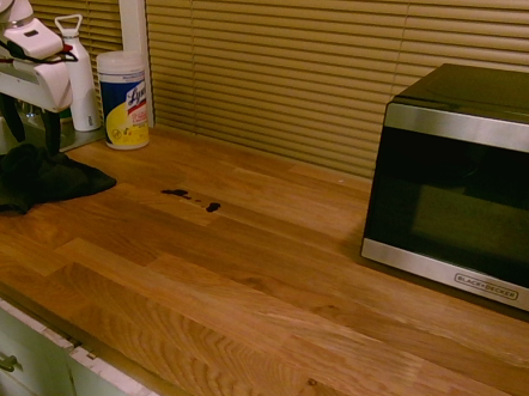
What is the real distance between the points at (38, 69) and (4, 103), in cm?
16.0
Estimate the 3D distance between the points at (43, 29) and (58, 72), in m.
0.064
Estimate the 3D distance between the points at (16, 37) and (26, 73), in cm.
5.7
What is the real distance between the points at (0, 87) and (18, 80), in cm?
5.8
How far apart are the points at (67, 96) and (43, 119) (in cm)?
6.8
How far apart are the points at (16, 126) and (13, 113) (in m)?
0.024
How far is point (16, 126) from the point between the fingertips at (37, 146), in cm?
4.9
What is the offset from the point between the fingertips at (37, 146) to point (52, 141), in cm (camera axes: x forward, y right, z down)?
-4.6, 4.1, 0.1
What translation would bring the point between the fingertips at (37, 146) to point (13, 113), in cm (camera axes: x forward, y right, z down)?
-2.0, -3.3, -5.3
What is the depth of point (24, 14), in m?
0.661
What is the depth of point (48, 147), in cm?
78.3
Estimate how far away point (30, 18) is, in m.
0.674
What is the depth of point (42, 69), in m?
0.664
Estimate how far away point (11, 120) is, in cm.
80.2
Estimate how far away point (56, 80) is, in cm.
68.3
